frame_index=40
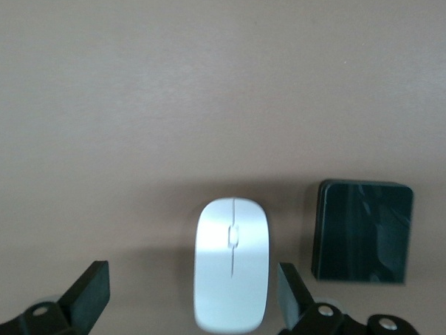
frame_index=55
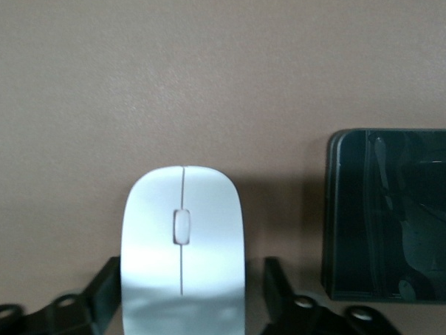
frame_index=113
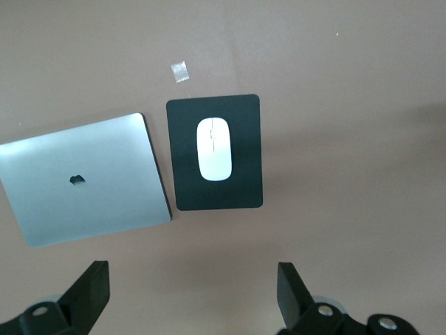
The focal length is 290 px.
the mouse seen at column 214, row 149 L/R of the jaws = right
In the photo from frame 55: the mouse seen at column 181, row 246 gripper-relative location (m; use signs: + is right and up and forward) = (-0.004, +0.025, -0.028)
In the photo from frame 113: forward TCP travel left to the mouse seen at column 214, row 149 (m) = 0.359
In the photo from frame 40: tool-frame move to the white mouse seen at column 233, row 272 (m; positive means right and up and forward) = (+0.027, -0.029, +0.055)
